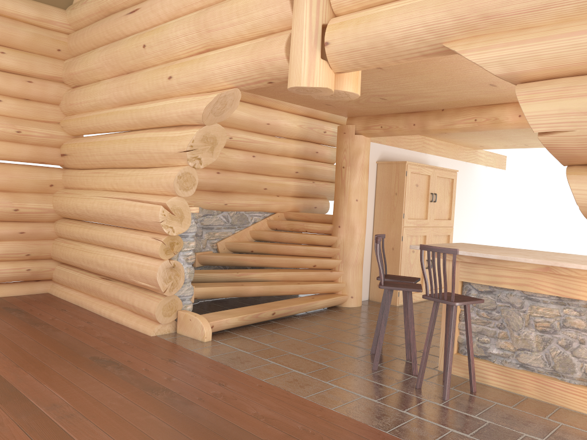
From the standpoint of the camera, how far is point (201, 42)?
540 cm

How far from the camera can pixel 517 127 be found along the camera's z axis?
21.2ft

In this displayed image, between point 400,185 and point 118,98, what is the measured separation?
4555mm

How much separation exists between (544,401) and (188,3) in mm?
5373

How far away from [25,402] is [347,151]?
5717 millimetres

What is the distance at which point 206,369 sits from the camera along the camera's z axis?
4.84m

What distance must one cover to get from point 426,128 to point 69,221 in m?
5.50

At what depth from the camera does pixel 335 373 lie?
4.94 metres

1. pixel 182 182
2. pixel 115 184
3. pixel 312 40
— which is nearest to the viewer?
pixel 312 40

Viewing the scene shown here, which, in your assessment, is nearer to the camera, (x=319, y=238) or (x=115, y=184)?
(x=115, y=184)

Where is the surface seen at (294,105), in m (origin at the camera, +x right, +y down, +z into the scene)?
(0.02, -1.99, 8.86)

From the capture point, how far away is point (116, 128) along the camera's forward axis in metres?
6.82

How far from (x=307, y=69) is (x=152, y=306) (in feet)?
10.9

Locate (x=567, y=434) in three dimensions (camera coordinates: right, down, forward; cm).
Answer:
(207, 162, 384)

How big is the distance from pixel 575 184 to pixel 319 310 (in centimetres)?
523

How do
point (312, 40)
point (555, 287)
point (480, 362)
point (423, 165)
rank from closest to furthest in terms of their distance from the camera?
point (312, 40) → point (555, 287) → point (480, 362) → point (423, 165)

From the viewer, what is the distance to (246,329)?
252 inches

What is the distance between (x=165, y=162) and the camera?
6.04 meters

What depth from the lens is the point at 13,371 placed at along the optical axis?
4.51 metres

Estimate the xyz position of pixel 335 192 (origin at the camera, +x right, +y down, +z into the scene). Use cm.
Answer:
(69, -45, 831)

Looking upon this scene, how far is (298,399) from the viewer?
4.24m

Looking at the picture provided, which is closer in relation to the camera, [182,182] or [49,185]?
[182,182]

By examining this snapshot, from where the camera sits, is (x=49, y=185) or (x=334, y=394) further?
(x=49, y=185)
